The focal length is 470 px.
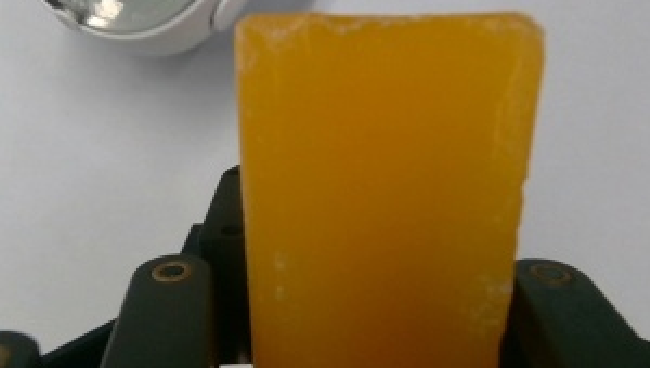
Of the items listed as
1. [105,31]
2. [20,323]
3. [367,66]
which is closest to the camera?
[367,66]

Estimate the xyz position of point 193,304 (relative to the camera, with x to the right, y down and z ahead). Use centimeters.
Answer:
(-2.0, 1.8, 6.9)

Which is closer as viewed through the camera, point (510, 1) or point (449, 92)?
point (449, 92)

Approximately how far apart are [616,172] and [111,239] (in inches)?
8.75

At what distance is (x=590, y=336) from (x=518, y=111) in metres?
0.032

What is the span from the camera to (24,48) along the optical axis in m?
0.211

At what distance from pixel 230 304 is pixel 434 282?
0.039 m

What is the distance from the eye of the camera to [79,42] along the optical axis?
21.2cm

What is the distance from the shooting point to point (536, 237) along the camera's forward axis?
205mm

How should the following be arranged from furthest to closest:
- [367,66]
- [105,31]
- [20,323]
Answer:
[20,323]
[105,31]
[367,66]

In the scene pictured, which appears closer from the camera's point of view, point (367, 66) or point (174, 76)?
point (367, 66)

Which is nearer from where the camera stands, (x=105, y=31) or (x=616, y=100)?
(x=105, y=31)

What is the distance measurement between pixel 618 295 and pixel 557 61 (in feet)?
0.342

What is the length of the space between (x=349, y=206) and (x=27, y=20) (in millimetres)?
217

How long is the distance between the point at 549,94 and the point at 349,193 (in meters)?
0.177

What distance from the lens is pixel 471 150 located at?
0.065 meters

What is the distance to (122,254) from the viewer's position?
0.663 ft

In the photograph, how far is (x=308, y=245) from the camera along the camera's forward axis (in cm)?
6.7

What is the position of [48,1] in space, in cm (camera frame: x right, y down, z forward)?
(-10.1, -6.7, 17.0)

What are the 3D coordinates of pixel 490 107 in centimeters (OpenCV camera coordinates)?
(2.2, -1.0, 6.4)

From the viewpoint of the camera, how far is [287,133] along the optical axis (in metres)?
0.064

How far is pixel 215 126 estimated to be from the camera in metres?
0.208

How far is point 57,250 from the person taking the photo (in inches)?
7.95
